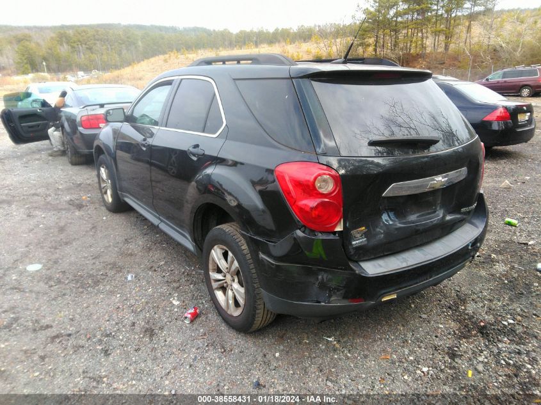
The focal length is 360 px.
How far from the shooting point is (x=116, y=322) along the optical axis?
2758mm

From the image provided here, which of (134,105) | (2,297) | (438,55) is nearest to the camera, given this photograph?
(2,297)

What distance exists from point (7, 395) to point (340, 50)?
37721mm

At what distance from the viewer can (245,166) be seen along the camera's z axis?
224 centimetres

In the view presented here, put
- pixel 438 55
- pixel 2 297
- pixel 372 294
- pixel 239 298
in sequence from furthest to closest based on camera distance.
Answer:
1. pixel 438 55
2. pixel 2 297
3. pixel 239 298
4. pixel 372 294

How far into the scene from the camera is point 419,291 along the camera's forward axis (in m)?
2.27

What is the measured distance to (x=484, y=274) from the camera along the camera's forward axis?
3271 millimetres

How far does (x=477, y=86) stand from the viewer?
7.59 meters

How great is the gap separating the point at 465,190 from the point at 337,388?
1.57m

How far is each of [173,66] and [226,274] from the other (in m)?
48.8

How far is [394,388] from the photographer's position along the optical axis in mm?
2139

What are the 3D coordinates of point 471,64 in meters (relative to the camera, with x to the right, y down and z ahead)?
(18.23, -12.54, 32.84)

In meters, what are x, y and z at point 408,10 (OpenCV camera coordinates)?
(13.88, -19.27, 36.34)

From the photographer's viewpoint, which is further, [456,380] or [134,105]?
[134,105]

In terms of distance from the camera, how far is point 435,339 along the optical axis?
2.52 metres

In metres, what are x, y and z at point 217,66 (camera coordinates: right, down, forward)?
(-0.41, -1.05, 2.79)

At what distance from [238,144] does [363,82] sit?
2.88 ft

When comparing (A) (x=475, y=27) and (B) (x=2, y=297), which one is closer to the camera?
(B) (x=2, y=297)

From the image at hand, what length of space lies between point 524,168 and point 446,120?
5.28 m

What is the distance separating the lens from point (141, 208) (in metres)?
3.90

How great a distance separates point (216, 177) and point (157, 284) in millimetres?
1402

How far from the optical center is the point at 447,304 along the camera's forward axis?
2889 millimetres
